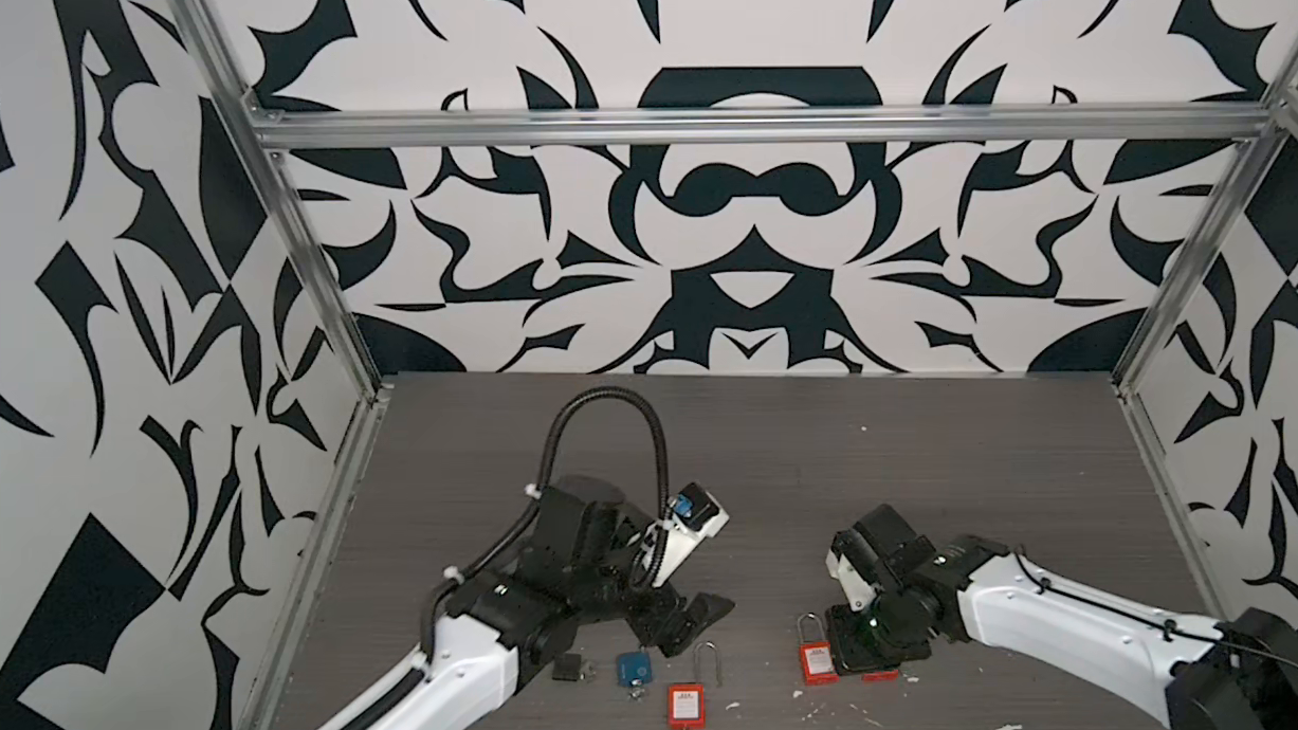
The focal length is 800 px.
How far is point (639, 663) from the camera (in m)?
0.934
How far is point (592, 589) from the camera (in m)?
0.670
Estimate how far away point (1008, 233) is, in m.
1.106
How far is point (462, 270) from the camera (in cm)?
113.7
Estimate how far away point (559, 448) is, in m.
0.623
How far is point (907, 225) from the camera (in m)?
1.100
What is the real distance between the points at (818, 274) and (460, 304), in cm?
52.8
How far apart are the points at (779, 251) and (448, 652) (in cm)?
77.8
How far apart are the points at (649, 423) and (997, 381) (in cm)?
81.5
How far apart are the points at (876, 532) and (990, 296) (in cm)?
63.7
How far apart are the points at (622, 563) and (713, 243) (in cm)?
57.1
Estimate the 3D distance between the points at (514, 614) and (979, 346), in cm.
92.8
